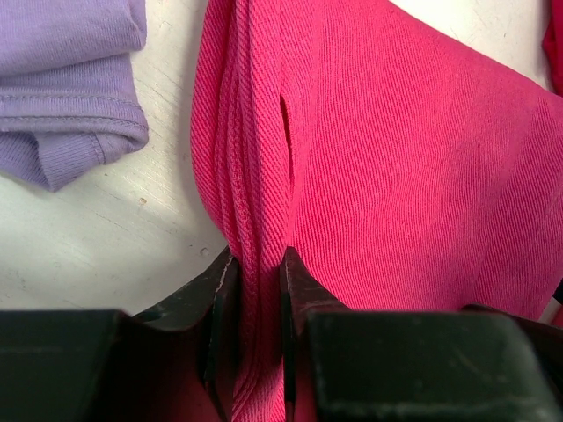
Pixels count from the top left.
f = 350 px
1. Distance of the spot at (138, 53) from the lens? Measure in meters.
Close to 0.128 m.
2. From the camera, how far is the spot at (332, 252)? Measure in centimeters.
Approximately 15.6 cm.
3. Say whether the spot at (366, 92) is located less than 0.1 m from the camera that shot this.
no
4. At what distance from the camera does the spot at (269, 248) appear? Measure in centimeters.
Depth: 12.1 cm.
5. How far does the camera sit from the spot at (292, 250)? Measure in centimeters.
About 13.4 cm.
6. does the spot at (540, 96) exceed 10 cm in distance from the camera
yes
